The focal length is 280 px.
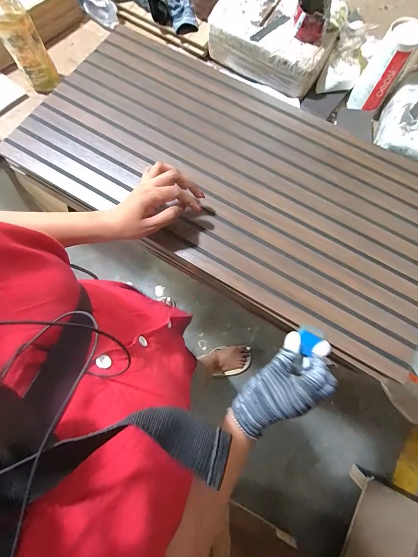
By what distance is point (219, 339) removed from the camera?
4.643 feet

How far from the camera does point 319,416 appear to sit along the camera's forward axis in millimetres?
1239

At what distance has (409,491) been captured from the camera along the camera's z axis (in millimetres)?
1308

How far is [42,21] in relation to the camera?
2.273 ft

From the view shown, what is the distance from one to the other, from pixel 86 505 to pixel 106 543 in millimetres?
23

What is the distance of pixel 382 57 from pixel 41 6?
32.00 inches

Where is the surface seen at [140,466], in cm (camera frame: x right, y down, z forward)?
(-4.5, 12.6, 20.2)

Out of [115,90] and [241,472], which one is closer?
[115,90]

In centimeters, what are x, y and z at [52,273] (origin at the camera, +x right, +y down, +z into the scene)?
(-12.9, -0.6, 24.0)

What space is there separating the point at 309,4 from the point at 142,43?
0.354 metres

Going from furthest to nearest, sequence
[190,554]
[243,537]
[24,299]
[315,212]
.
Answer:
1. [243,537]
2. [190,554]
3. [315,212]
4. [24,299]

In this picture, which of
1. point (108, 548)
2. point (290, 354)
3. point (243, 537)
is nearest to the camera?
point (108, 548)

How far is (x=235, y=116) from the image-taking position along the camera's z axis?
1.683ft

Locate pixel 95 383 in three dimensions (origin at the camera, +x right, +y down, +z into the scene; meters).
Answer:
(-0.086, 0.079, 0.225)

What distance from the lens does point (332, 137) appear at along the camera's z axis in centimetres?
49.6

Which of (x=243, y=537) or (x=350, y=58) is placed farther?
(x=243, y=537)

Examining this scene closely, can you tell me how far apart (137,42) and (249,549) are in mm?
1682

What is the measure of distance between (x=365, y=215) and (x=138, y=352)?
424 millimetres

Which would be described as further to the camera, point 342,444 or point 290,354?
point 342,444

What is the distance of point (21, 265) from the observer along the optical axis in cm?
21.8

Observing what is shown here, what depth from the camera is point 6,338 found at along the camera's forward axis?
188 mm

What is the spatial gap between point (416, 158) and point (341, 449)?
1218mm

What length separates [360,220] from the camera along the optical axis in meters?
0.463
